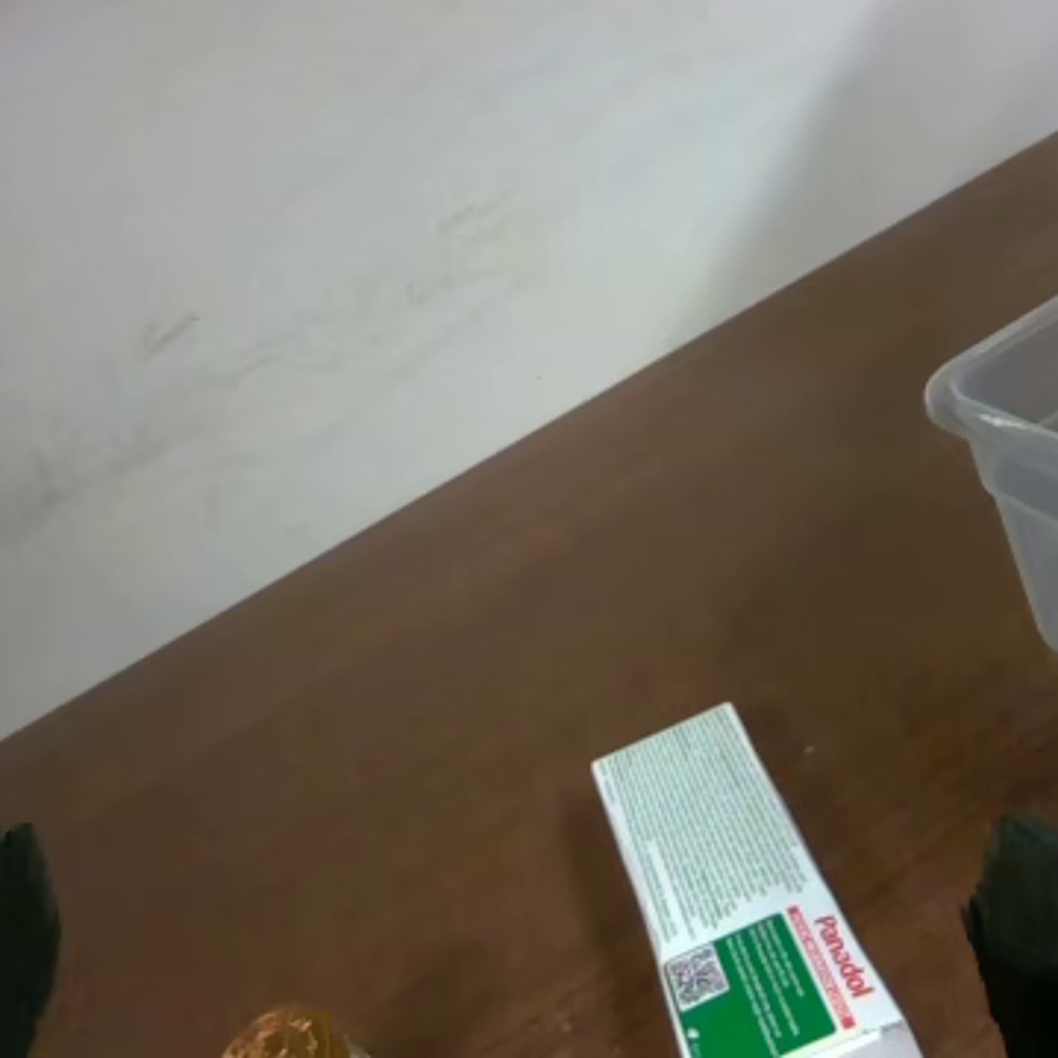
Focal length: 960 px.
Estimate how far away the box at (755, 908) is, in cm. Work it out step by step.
True size ≈ 4.8 cm
Edge pixels: (655, 953), (822, 879)
Size in the image = sqrt((822 - 655)^2 + (953 - 879)^2) = 183 px
Depth = focal length * true size / size in the image = 960 * 4.8 / 183 = 25.2 cm
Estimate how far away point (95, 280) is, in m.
0.542
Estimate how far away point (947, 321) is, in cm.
50.9
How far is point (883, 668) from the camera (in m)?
0.334
